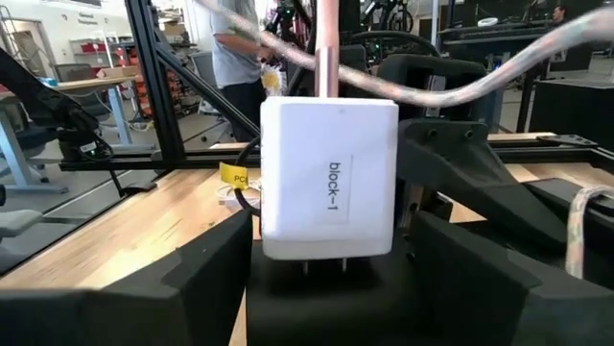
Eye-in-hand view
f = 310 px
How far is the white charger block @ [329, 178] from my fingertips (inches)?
Around 1.1 in, I'd say.
